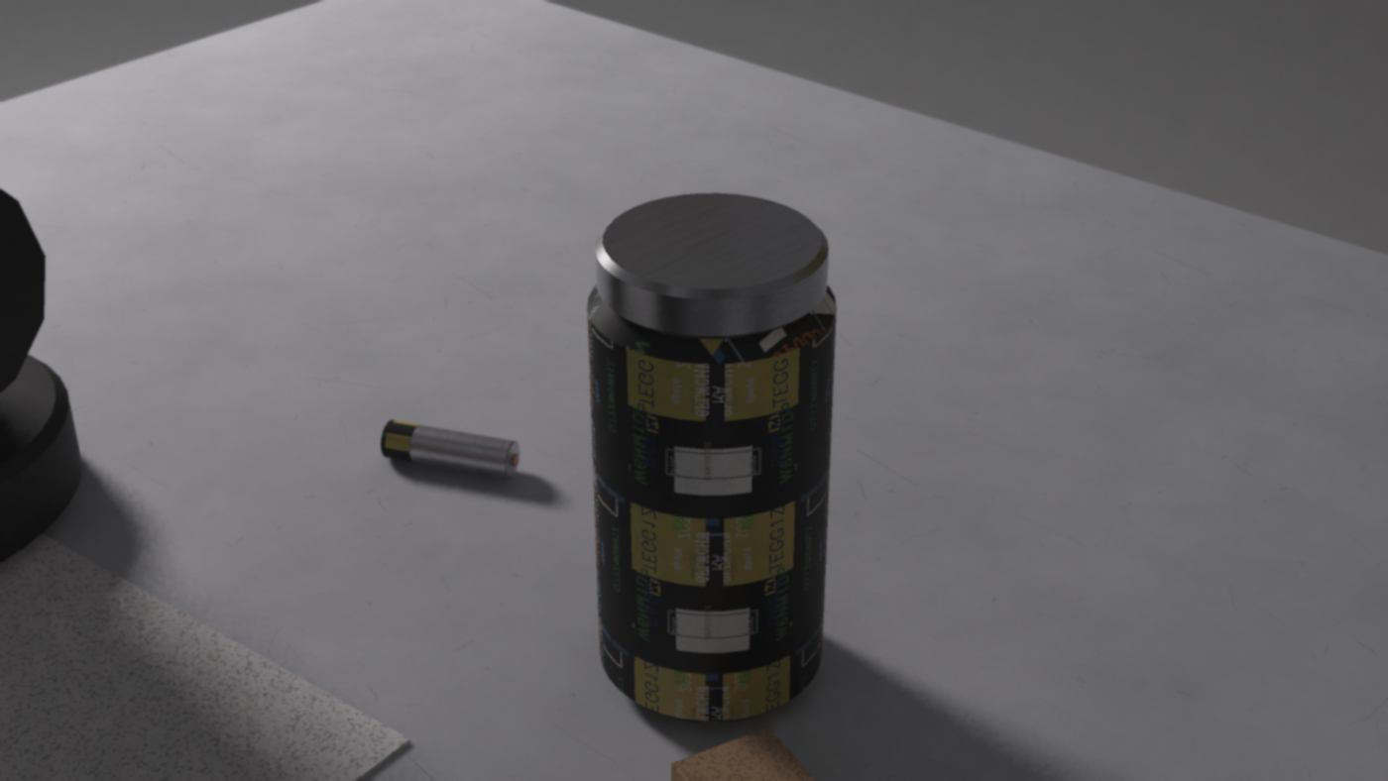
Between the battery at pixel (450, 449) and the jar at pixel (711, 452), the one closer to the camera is the jar.
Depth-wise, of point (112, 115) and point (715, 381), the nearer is point (715, 381).
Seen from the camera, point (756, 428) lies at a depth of 0.503 m.
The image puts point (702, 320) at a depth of 0.486 m.
